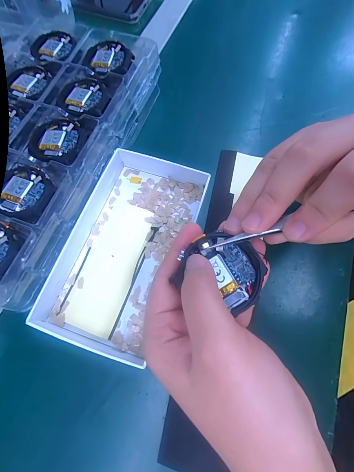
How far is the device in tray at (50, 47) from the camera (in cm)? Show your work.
Opposite edges: (31, 46), (75, 45)
True size ≈ 5.0 cm
Size in the image = √((75 − 31)² + (46 − 45)²) = 44 px
Focal length ≈ 240 px
Depth = focal length × true size / size in the image = 240 × 5.0 / 44 = 27.3 cm
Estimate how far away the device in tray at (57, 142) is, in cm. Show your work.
Opposite edges: (30, 139), (86, 139)
True size ≈ 5.4 cm
Size in the image = 86 − 30 = 56 px
Depth = focal length × true size / size in the image = 240 × 5.4 / 56 = 23.1 cm
